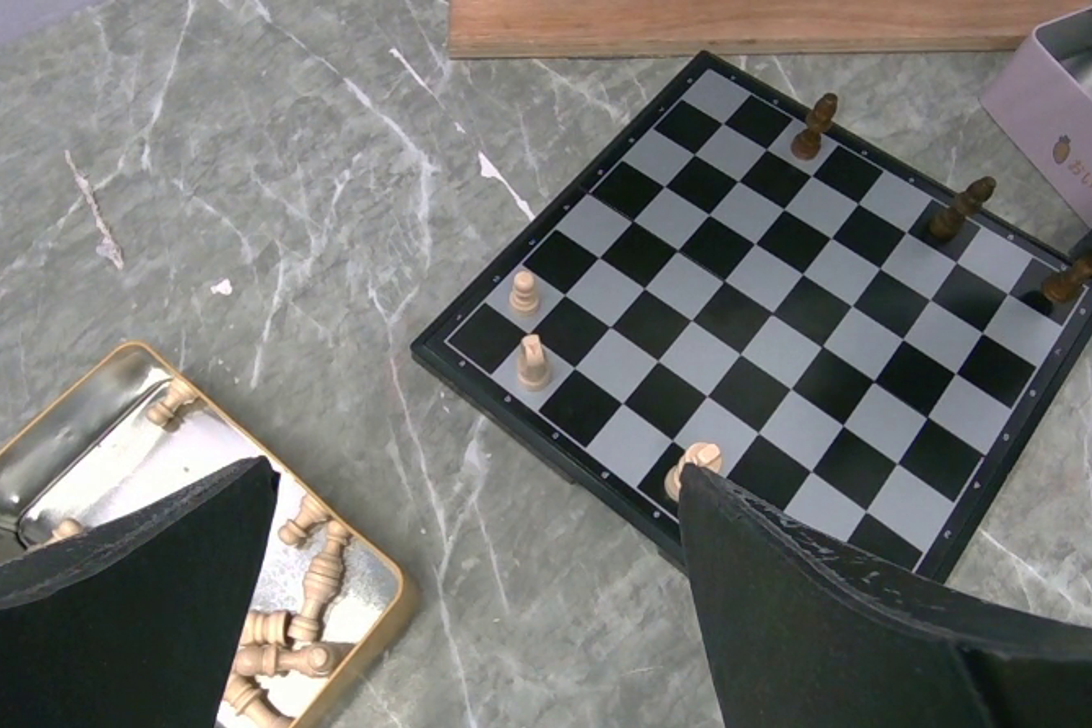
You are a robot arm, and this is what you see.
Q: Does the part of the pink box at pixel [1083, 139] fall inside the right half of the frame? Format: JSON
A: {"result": "yes"}
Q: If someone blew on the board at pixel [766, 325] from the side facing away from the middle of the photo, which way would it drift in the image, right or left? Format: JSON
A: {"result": "left"}
